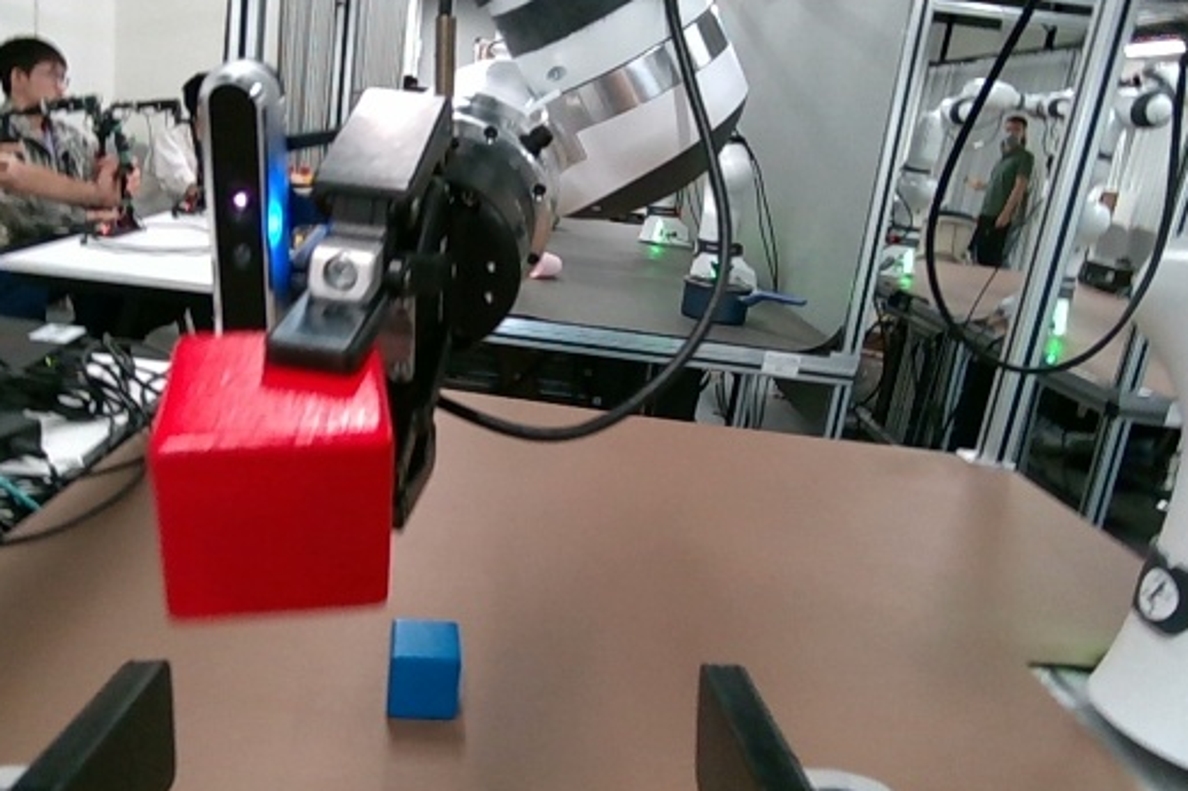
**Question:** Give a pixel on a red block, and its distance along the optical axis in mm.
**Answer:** (271, 473), 250 mm

